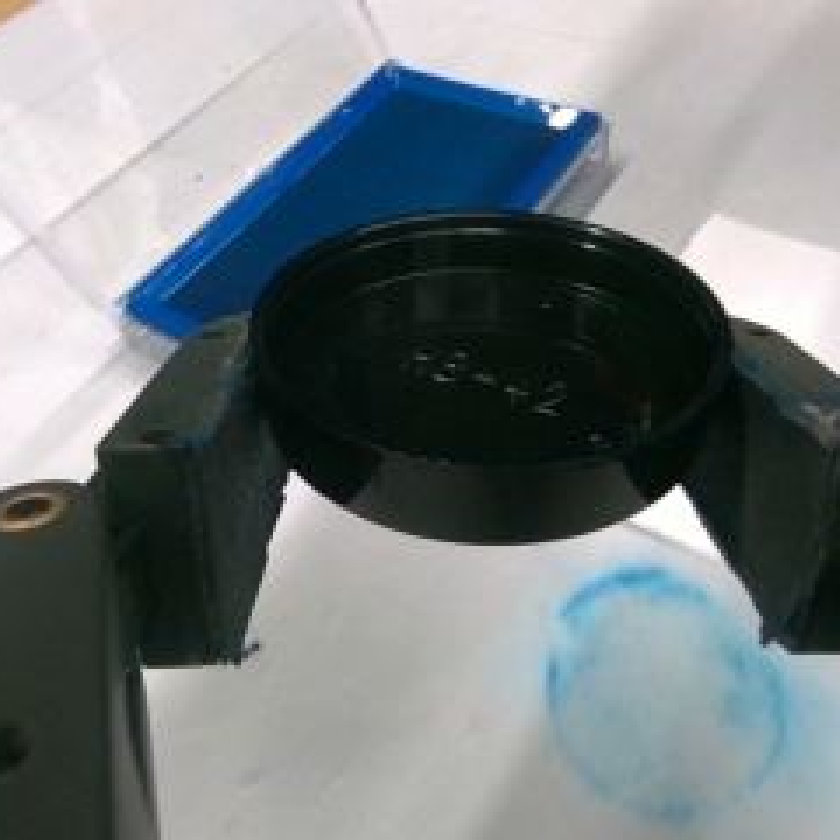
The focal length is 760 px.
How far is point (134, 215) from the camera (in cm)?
26.3
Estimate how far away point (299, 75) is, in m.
0.306
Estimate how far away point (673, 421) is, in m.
0.072
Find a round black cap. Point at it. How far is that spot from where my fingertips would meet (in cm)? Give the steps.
Where the fingertips would meet: pixel (475, 387), depth ≈ 10.8 cm
Round black cap: pixel (491, 376), depth ≈ 9.3 cm
Forward = object depth − fingertip depth = 9.3 − 10.8 = -1.5 cm
Right of the fingertips ≈ 0.1 cm
Down from the fingertips ≈ -0.1 cm
Distance = √(forward² + right² + down²) = √((-1.5)² + 0.1² + (-0.1)²) = 1.5 cm
